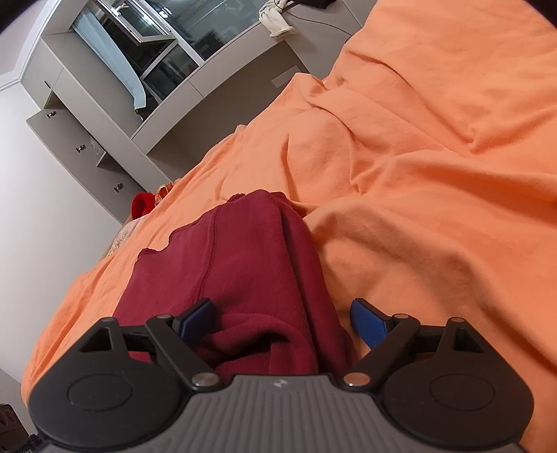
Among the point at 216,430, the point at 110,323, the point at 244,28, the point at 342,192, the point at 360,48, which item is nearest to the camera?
the point at 216,430

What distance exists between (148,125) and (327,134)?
194.0cm

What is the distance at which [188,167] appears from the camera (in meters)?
2.220

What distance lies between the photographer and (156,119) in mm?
1631

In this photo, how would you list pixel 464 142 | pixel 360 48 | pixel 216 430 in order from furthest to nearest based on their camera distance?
pixel 360 48 > pixel 464 142 > pixel 216 430

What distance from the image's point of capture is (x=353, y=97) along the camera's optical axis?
0.257 m

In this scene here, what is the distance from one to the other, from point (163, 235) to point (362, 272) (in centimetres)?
43.7

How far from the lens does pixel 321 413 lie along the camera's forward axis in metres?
0.051

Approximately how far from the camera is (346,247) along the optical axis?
167 millimetres

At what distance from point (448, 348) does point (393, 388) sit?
2.5cm

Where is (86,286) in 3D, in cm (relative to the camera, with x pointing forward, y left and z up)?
(73.8, 72.1, -15.6)

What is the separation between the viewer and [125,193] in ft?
6.949

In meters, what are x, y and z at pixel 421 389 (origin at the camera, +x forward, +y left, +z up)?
(0.052, -0.036, -0.038)

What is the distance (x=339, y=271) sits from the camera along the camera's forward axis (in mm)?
161

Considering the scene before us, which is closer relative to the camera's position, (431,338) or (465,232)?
(431,338)

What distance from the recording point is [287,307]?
120 millimetres

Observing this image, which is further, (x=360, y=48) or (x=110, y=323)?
(x=360, y=48)

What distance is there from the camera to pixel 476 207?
0.365 feet

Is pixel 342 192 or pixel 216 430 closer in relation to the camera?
pixel 216 430

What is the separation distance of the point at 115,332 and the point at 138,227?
2.409 ft

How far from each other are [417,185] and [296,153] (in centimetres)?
17.3

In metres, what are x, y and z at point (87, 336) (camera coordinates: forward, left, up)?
(0.067, 0.068, -0.032)

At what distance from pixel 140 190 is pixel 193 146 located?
0.695m
